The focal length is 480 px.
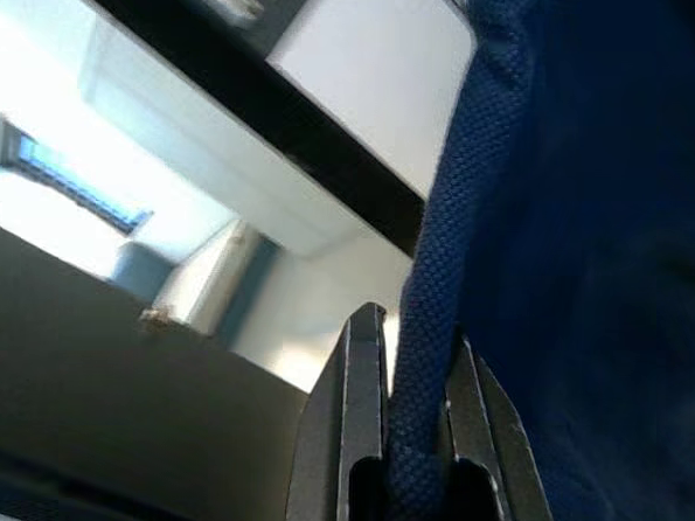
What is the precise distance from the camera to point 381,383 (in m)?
0.074

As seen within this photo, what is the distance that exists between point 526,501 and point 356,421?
0.081 feet

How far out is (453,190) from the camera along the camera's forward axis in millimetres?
75

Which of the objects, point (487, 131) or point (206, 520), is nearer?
point (487, 131)

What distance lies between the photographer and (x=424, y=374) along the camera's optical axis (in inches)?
2.82

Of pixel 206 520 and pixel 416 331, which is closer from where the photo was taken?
pixel 416 331

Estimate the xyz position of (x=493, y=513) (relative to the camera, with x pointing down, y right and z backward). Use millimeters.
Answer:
(34, 19, -62)

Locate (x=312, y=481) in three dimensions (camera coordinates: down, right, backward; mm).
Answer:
(29, -5, -62)

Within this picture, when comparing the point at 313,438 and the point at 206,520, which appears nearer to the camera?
the point at 313,438

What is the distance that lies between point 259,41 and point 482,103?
0.975 m

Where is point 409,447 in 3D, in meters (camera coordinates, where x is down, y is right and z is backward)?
(0.027, 0.009, -0.069)

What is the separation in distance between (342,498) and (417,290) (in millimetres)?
31

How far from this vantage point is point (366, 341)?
7.9 cm

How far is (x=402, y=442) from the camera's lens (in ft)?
0.226

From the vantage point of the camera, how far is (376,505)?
64 millimetres

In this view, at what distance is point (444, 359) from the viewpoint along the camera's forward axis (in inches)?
2.84

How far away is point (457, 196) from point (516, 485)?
42 millimetres

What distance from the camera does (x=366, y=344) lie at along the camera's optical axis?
7.9 centimetres

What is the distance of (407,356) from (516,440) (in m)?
0.019

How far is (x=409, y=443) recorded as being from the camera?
0.069 m
